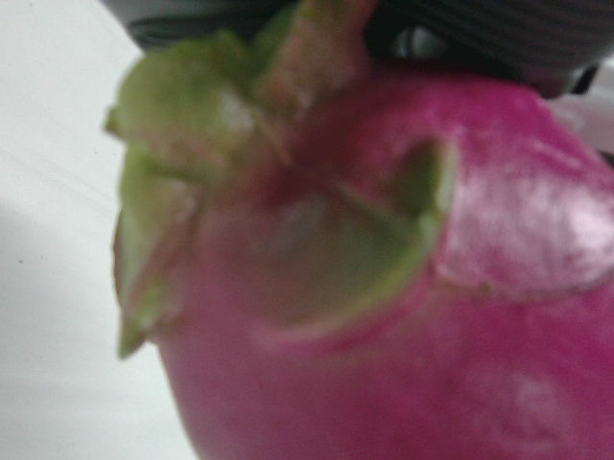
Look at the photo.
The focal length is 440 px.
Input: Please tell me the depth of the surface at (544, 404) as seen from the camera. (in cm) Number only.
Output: 6.9
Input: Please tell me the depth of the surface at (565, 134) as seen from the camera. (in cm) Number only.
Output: 7.5
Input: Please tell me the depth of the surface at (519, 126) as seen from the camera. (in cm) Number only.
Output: 7.1
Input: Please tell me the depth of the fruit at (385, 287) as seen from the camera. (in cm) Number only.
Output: 6.4
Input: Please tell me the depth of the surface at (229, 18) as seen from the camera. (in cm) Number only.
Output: 7.3
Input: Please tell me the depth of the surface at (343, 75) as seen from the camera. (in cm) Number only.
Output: 7.3
